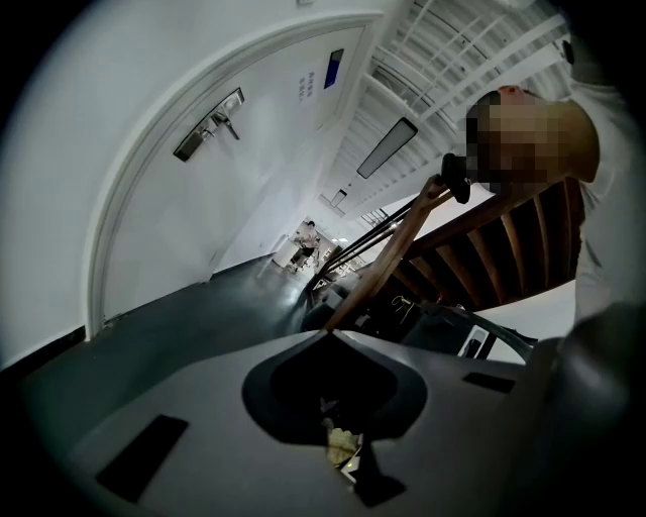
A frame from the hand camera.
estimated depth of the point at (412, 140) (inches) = 55.7
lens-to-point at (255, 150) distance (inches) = 28.5
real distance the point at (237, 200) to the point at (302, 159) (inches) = 34.3
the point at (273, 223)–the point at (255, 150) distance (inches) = 60.6
